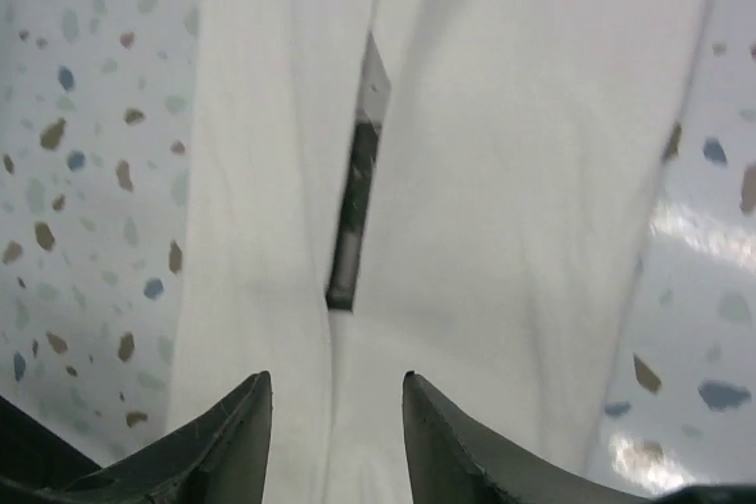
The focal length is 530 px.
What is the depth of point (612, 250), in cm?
23.3
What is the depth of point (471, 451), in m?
0.089
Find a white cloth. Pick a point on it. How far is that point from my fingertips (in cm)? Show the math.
Where the fingertips would meet: at (335, 387), depth ≈ 14.9 cm
White cloth: at (532, 108), depth ≈ 23.7 cm
Forward = object depth − fingertip depth = 23.7 − 14.9 = 8.8 cm
Right of the fingertips ≈ 8.9 cm
Down from the fingertips ≈ -11.6 cm
Total distance = √(forward² + right² + down²) = √(8.8² + 8.9² + (-11.6)²) = 17.1 cm
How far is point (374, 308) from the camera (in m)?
0.276
